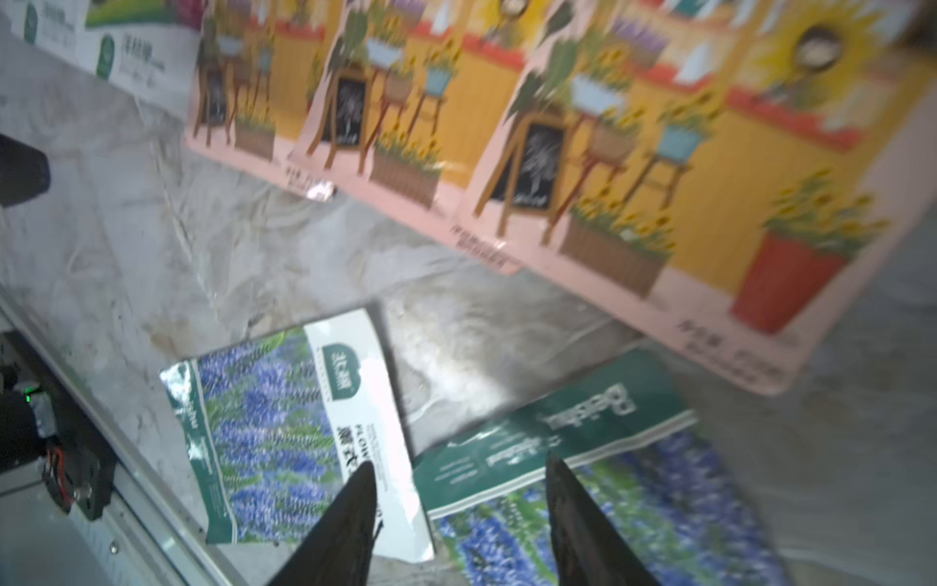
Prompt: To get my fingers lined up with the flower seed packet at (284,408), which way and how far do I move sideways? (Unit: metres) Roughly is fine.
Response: Should be 0.10 m left.

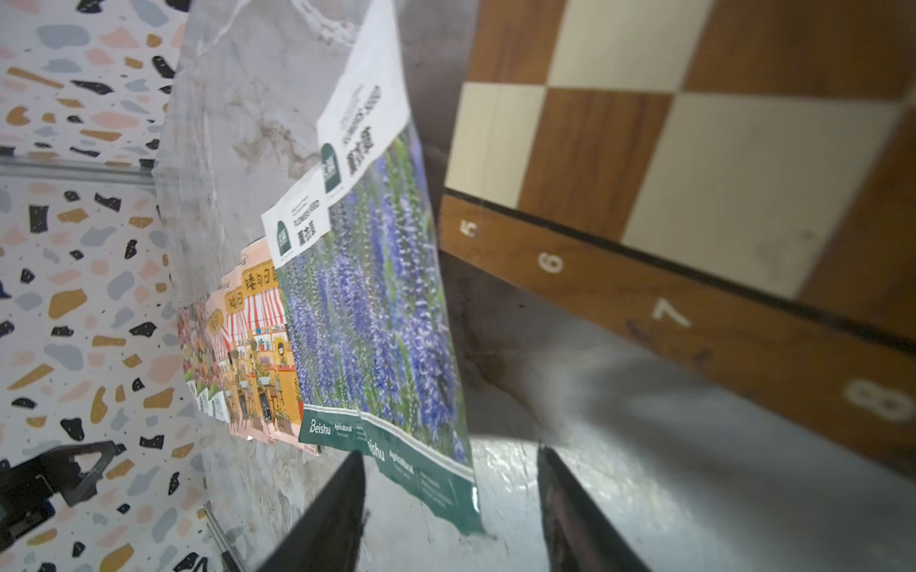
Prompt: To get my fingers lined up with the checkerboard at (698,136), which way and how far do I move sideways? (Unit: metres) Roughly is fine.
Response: Should be 0.04 m right.

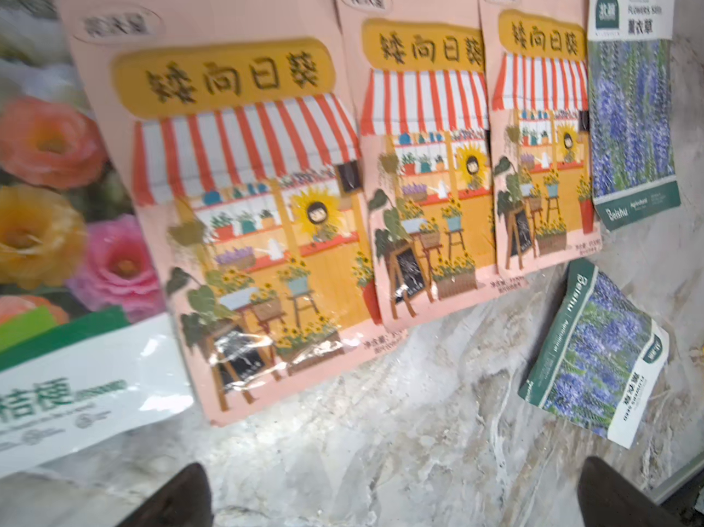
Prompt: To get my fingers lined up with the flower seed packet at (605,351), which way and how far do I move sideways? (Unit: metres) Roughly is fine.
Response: Should be 0.18 m right.

